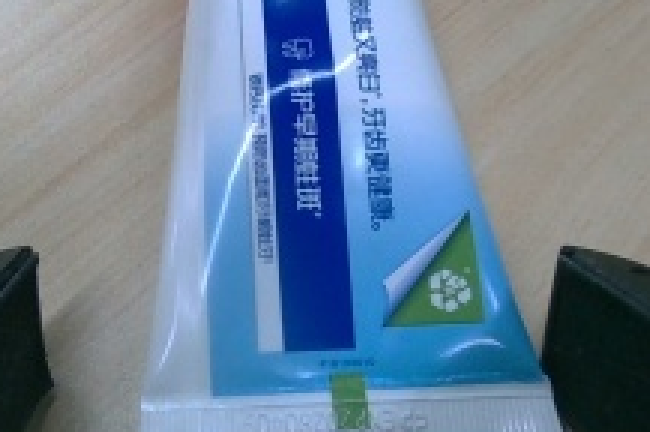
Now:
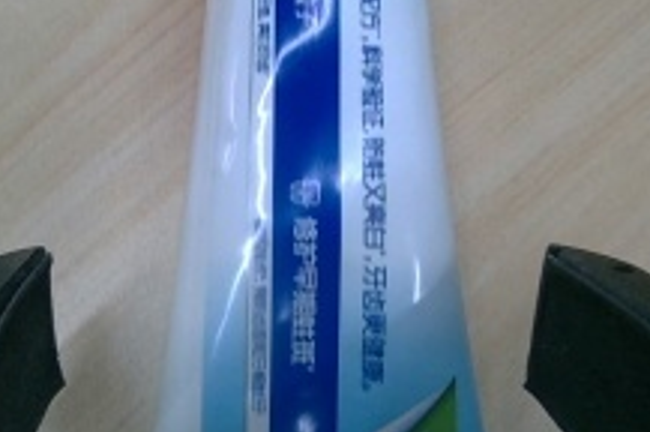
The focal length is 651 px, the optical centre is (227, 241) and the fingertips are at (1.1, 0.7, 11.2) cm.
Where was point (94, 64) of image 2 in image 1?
[88, 7]
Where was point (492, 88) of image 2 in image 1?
[470, 8]
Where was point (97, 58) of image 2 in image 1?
[91, 2]
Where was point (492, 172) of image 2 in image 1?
[481, 73]
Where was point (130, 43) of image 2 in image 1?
out of view
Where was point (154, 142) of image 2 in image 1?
[148, 65]
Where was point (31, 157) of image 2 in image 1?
[29, 82]
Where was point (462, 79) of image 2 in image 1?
[441, 1]
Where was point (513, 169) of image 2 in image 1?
[501, 70]
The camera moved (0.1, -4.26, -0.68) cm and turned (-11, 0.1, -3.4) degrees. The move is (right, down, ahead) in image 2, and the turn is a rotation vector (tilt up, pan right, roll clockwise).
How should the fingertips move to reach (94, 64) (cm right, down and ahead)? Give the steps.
In image 1: (88, 7)
Lens distortion: small
With the camera's turn undone = (88, 7) rotated by (11, -0.1, 3.4) degrees = (93, -156)
Disparity in y = -156 - 64 = -220 px
Pixels from centre = -156 - 241 = -397 px
Depth = (focal length * move down - pixels from centre * move ahead) / disparity = (651 * (-4.26) - (-397) * (-0.68)) / (-220) = (-2773.26 - 269.96) / (-220) = -3043.22 / (-220) = 13.8 cm
Right of the camera = (x - centre x) * depth / focal length = (94 - 227) * 13.8 / 651 = -2.8 cm
Down from the camera = (y - centre y) * depth / focal length = (64 - 241) * 13.8 / 651 = -3.8 cm
From the fingertips = (right, down, depth) - fingertips = (-2.8, -3.8, 13.8) - (1.1, 0.7, 11.2) = (-3.9, -4.5, 2.6) cm
Between the fingers? no
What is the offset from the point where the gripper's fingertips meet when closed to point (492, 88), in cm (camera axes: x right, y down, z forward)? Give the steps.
In image 1: (470, 8)
Lens distortion: small
With the camera's turn undone = (470, 8) rotated by (11, -0.1, 3.4) degrees = (510, -128)
Disparity in y = -128 - 88 = -216 px
Pixels from centre = -128 - 241 = -369 px
Depth = (focal length * move down - pixels from centre * move ahead) / disparity = (651 * (-4.26) - (-369) * (-0.68)) / (-216) = (-2773.26 - 250.92) / (-216) = -3024.18 / (-216) = 14.0 cm
Right of the camera = (x - centre x) * depth / focal length = (492 - 227) * 14.0 / 651 = 5.7 cm
Down from the camera = (y - centre y) * depth / focal length = (88 - 241) * 14.0 / 651 = -3.3 cm
From the fingertips = (right, down, depth) - fingertips = (5.7, -3.3, 14.0) - (1.1, 0.7, 11.2) = (4.6, -4.0, 2.8) cm
Between the fingers? no
